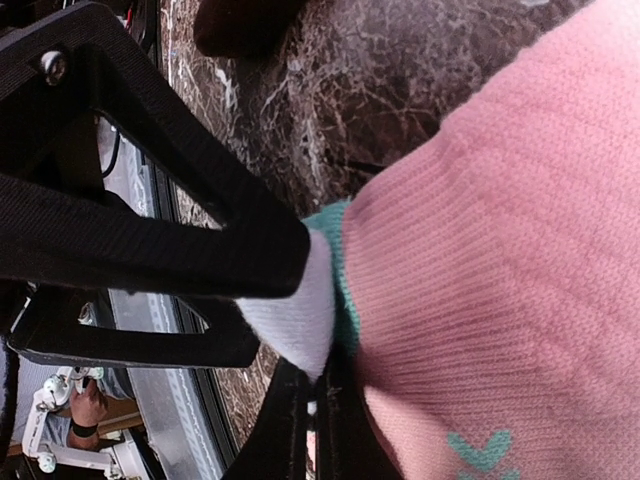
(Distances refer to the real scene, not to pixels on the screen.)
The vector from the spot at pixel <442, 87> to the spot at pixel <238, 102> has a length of 9.0 cm.
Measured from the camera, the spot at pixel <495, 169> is 4.5 cm away.
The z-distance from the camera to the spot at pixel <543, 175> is 4.0 cm.
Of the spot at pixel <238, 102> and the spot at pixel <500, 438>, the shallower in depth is the spot at pixel <500, 438>.
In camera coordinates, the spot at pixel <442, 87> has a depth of 6.5 cm.
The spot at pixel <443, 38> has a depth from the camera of 6.2 cm.
